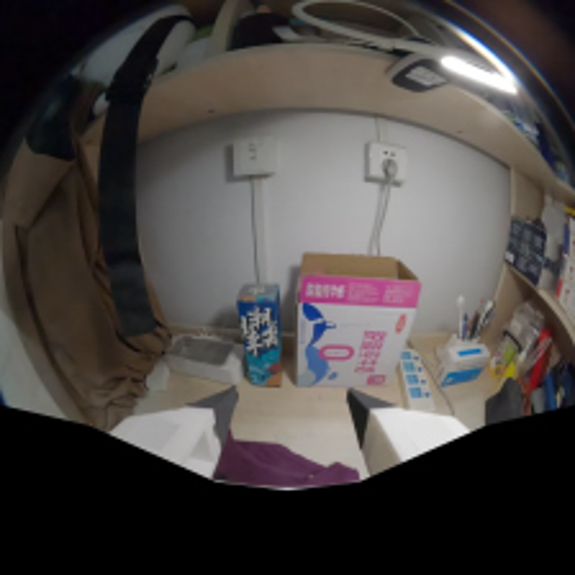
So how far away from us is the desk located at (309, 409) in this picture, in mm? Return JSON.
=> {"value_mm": 430}
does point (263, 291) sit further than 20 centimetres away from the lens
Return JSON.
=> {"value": true}
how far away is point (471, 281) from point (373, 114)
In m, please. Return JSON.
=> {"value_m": 0.55}
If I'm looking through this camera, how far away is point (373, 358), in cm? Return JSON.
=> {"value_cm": 42}
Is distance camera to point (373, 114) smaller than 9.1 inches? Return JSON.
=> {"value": false}
